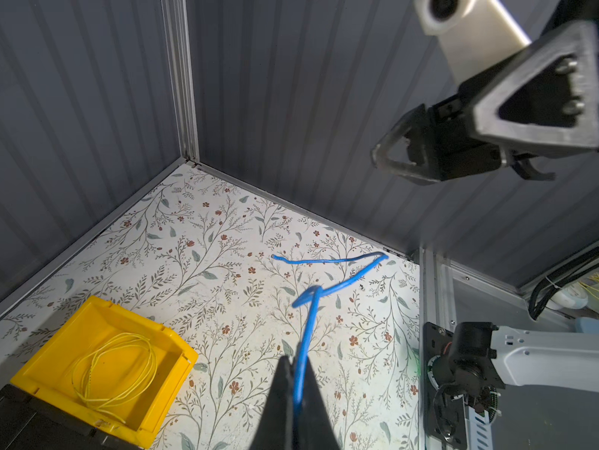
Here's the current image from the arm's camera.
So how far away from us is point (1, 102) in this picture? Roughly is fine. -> 34 cm
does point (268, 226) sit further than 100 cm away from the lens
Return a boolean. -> false
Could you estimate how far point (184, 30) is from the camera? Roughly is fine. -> 55 cm
